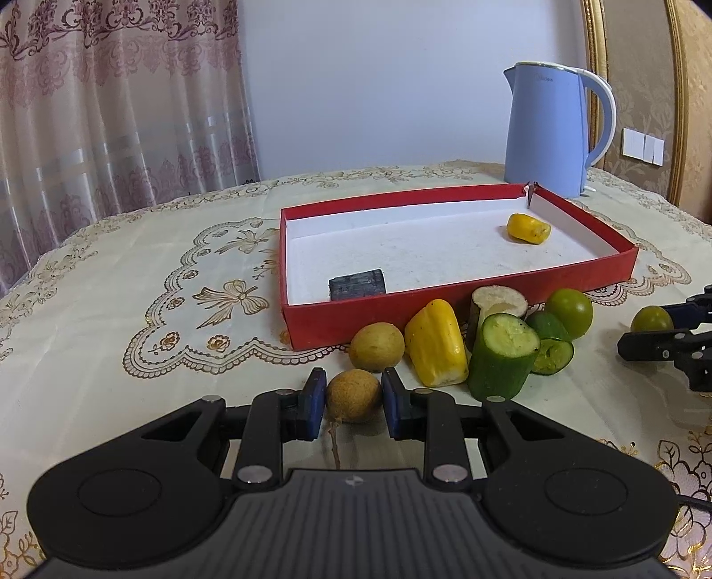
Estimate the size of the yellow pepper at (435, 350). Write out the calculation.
True size: about 4.4 cm
Opposite edges: (423, 308), (445, 385)
Apparent size = sqrt((445 - 423)^2 + (385 - 308)^2) = 80 px
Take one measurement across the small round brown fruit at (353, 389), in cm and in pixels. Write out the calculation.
True size: about 2.3 cm
Opposite edges: (353, 369), (353, 422)
Apparent size = 422 - 369 = 53 px
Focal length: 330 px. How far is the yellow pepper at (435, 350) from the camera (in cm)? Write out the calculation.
Distance from the camera = focal length * true size / apparent size = 330 * 4.4 / 80 = 18.2 cm
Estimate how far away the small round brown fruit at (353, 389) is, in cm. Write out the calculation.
Distance from the camera = focal length * true size / apparent size = 330 * 2.3 / 53 = 14.3 cm
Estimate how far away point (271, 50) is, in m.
0.994
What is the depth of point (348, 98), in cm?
107.5
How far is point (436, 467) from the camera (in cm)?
6.3
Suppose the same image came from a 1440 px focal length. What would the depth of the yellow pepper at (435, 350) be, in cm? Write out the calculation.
Distance from the camera = focal length * true size / apparent size = 1440 * 4.4 / 80 = 79.2 cm
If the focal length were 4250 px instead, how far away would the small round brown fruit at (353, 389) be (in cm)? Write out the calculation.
Distance from the camera = focal length * true size / apparent size = 4250 * 2.3 / 53 = 184.4 cm
